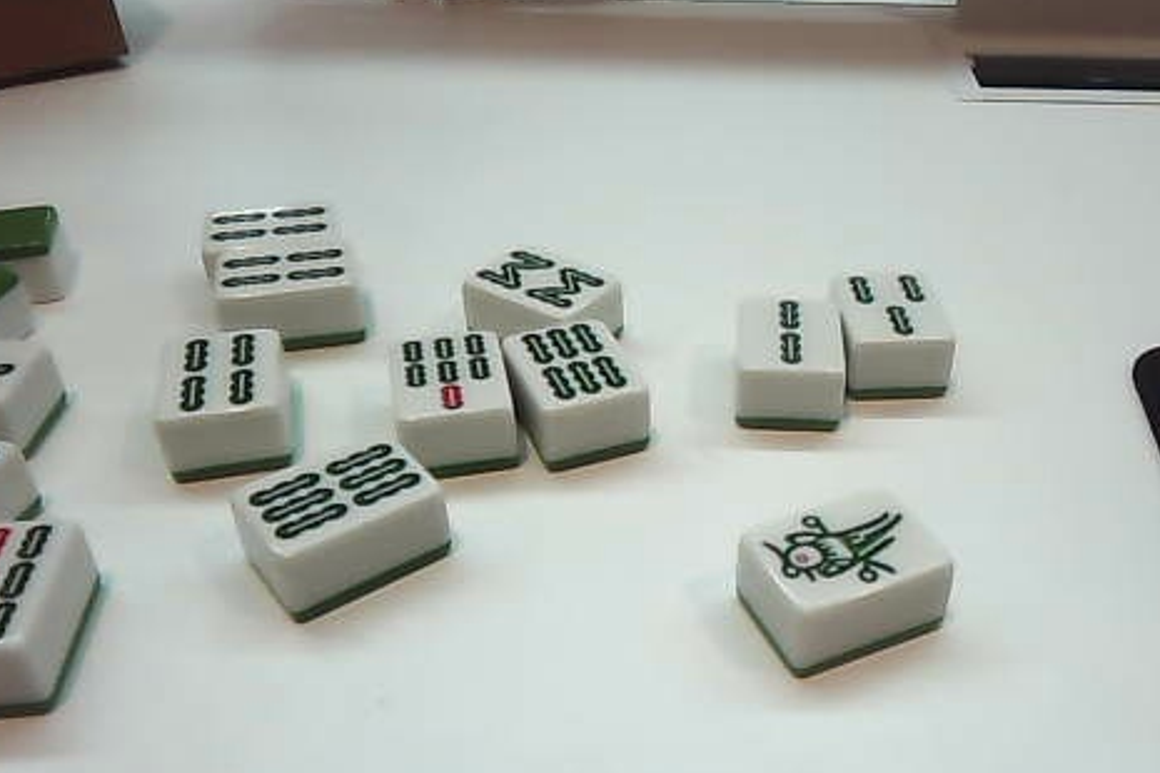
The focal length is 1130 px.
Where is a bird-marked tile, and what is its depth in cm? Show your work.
Location: (846, 577)
Edges: (748, 612), (940, 543)
Size in pixels = sqrt((940 - 748)^2 + (612 - 543)^2) = 204 px
Real size: about 4.9 cm
Distance from the camera = focal length * real size / size in pixels = 1130 * 4.9 / 204 = 27.1 cm
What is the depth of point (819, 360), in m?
0.336
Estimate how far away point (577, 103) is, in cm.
55.6
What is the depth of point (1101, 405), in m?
0.359
